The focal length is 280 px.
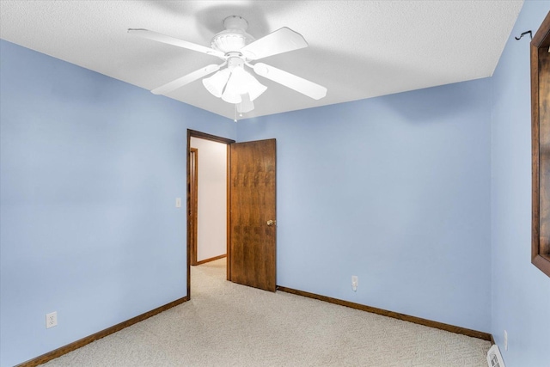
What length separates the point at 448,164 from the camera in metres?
2.66

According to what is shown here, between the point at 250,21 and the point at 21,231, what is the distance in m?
2.15

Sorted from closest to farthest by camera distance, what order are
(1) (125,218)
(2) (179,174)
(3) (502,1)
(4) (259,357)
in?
(3) (502,1) → (4) (259,357) → (1) (125,218) → (2) (179,174)

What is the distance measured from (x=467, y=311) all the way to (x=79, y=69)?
399 cm

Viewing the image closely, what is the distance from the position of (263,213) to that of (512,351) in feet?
8.67

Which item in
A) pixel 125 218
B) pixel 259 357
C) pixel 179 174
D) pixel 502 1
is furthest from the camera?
pixel 179 174

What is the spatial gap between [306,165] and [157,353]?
94.8 inches

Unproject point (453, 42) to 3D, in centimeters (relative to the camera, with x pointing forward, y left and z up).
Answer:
(193, -121, 96)

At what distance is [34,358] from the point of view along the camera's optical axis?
2.07m

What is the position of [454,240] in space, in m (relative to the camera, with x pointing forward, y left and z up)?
(2.63, -1.66, -0.53)

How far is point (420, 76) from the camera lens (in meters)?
2.52

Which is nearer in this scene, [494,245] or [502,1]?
[502,1]

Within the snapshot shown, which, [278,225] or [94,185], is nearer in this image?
[94,185]

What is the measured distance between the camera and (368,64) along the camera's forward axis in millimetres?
2279

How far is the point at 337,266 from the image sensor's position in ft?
10.7

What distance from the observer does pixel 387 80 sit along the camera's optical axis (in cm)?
260

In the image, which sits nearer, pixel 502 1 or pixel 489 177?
pixel 502 1

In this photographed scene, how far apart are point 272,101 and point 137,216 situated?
1.89 m

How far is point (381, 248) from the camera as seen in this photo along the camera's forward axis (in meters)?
2.99

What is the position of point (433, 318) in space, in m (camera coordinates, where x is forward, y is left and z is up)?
(2.72, -1.52, -1.29)

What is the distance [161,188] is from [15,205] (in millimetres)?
1230

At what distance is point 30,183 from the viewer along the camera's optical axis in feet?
6.80

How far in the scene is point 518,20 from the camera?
5.29 ft
